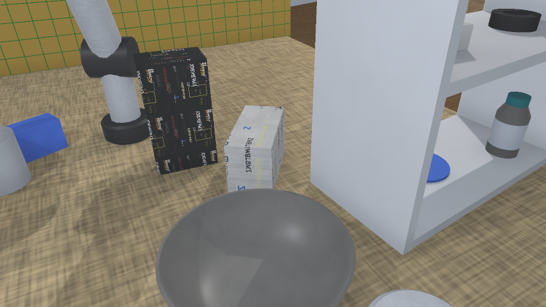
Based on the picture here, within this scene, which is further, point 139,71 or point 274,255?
point 139,71

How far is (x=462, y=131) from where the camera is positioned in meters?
0.638

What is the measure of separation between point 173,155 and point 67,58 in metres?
0.637

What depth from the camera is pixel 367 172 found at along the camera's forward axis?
430 mm

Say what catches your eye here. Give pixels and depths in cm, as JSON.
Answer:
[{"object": "block", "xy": [39, 136], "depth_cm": 60.1}, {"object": "bowl", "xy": [257, 260], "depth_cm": 41.4}, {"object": "bottle", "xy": [510, 126], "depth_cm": 53.7}]

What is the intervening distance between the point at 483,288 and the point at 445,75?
0.741 ft

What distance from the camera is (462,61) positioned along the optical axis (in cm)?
37.4

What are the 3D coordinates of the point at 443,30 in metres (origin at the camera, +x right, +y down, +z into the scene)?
(0.138, -0.100, 0.297)

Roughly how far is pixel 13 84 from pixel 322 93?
2.664 ft

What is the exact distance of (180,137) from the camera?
54.6cm

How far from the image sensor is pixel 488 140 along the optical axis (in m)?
0.575

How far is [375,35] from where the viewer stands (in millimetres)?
358

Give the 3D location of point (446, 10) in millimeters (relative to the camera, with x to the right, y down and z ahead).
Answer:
(137, -113, 290)

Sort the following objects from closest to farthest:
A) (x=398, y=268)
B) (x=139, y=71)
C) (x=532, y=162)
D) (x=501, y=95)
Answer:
(x=398, y=268) < (x=139, y=71) < (x=532, y=162) < (x=501, y=95)

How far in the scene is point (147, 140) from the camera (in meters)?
0.658

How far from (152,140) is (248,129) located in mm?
137

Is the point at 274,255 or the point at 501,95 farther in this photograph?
the point at 501,95

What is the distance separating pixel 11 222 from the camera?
482 mm
